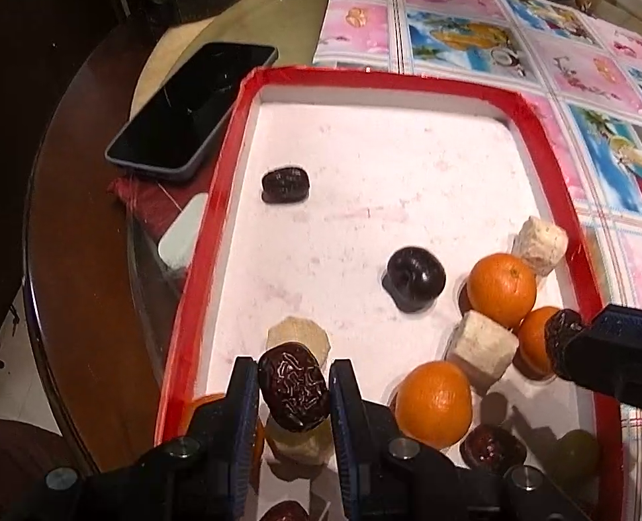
[INFO] distance from camera to the red tray seen at (x=206, y=274): 19.4 centimeters.
[INFO] viewer distance to the spot at (x=224, y=267): 21.4 centimeters.
[INFO] the spot at (x=79, y=93) range from camera: 38.7 centimeters.
[INFO] farther one between the spot at (x=240, y=455) and the spot at (x=423, y=268): The spot at (x=423, y=268).
[INFO] estimated depth of the spot at (x=387, y=265): 21.4 centimeters.
